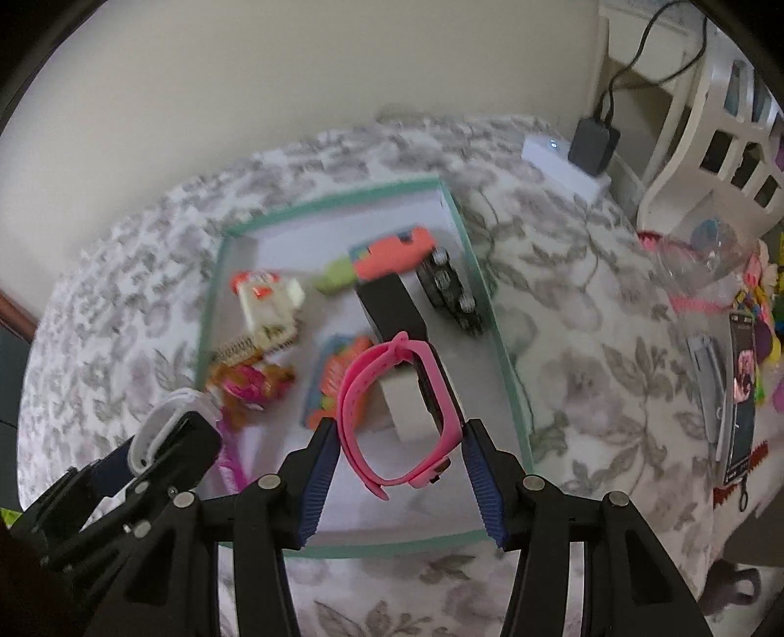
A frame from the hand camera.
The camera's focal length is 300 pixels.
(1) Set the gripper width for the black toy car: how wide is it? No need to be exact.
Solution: 25 mm
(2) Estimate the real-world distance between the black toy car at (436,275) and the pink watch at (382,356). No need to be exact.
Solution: 108 mm
